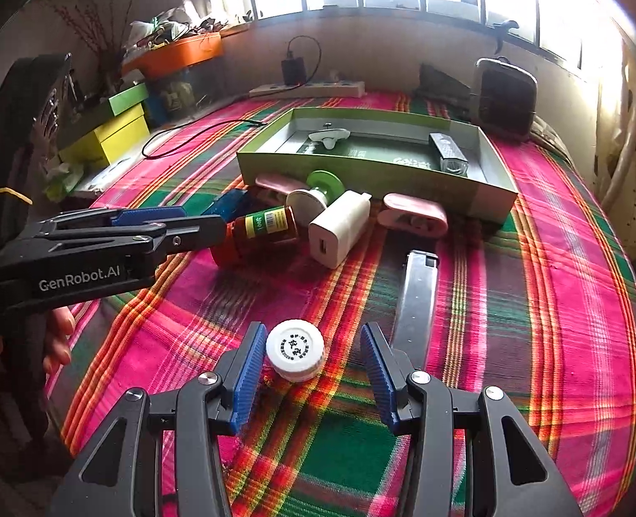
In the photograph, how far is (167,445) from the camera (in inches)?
3.54

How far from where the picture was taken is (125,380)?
0.11 metres

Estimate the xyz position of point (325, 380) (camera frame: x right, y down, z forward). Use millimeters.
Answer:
(4, 59, 116)

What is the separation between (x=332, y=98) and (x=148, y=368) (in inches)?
20.53

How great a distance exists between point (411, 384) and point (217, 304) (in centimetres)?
12.2

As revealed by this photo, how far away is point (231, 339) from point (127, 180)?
34.6cm

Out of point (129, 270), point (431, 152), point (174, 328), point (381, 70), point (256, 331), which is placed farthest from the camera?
point (381, 70)

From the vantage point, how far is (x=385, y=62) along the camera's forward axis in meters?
0.44

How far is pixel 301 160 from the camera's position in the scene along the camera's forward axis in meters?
0.20

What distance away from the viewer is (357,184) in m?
0.20

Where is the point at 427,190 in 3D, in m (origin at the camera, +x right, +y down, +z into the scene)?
(0.084, -0.052, 0.180)

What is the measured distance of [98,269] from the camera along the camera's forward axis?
6.4 cm

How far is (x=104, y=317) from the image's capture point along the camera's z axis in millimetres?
145

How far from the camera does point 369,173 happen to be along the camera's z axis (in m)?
0.19

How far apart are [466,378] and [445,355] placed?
18mm

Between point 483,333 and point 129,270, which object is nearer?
point 129,270

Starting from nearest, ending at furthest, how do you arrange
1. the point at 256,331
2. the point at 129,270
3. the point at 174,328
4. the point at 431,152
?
the point at 129,270 → the point at 256,331 → the point at 174,328 → the point at 431,152

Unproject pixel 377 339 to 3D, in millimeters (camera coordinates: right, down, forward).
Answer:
(24, 33, 99)

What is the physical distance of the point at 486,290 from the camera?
140 millimetres

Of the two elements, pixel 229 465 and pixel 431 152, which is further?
pixel 431 152

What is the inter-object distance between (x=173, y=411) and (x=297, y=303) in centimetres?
9.5

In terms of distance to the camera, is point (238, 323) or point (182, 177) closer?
point (238, 323)

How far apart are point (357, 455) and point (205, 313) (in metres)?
0.12
